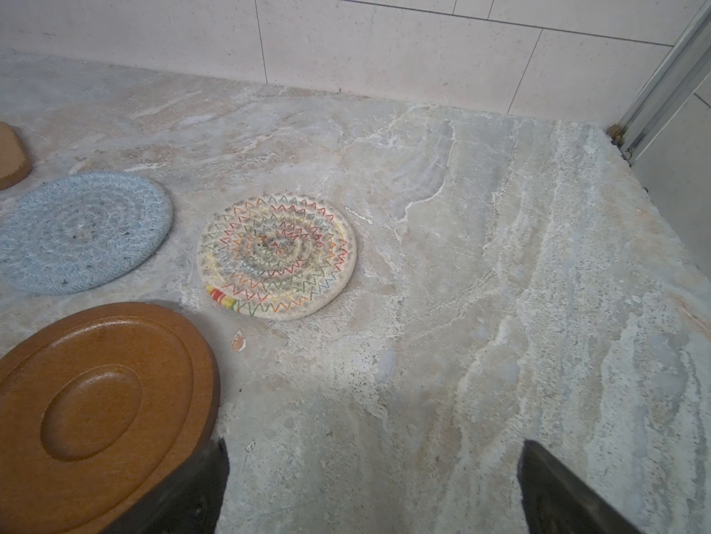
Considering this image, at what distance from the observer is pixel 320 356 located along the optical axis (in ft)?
0.559

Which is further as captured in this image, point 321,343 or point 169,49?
point 169,49

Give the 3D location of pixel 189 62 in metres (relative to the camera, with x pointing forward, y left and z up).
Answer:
(0.391, 0.204, 0.234)

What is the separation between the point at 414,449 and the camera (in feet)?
0.472

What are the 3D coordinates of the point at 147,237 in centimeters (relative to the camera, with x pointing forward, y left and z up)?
(21.3, 14.2, 1.8)

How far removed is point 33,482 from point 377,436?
0.147 m

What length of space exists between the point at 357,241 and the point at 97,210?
0.190 metres

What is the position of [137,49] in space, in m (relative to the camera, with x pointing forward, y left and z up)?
(0.382, 0.260, 0.242)

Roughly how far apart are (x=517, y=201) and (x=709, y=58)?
26.5 centimetres

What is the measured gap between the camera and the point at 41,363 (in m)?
0.153

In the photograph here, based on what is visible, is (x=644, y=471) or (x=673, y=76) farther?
(x=673, y=76)

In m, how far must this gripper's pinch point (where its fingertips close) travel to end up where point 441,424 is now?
0.074

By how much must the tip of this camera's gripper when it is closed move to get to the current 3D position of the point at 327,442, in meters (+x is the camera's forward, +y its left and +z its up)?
(0.052, 0.018, -0.026)

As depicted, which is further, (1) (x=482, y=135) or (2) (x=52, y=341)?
(1) (x=482, y=135)

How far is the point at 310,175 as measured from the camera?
27.0 cm

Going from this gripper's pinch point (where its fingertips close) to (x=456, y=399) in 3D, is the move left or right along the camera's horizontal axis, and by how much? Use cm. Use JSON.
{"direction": "right", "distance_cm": 5.1}

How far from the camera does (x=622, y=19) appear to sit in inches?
12.33

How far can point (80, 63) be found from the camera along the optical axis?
39.0 cm

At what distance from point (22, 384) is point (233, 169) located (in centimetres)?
18.8

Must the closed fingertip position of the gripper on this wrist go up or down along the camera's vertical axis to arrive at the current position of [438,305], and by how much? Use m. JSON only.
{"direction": "up", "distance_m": 0.031}

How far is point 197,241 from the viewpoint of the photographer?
0.720 feet

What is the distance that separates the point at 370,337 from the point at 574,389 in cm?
12.1

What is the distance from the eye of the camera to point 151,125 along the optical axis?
0.314 meters

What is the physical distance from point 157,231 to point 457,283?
213 millimetres

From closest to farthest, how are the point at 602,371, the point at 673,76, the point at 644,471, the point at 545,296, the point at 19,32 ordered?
the point at 644,471
the point at 602,371
the point at 545,296
the point at 673,76
the point at 19,32

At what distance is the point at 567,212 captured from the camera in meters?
0.256

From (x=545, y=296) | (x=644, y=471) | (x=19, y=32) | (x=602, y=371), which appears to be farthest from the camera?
(x=19, y=32)
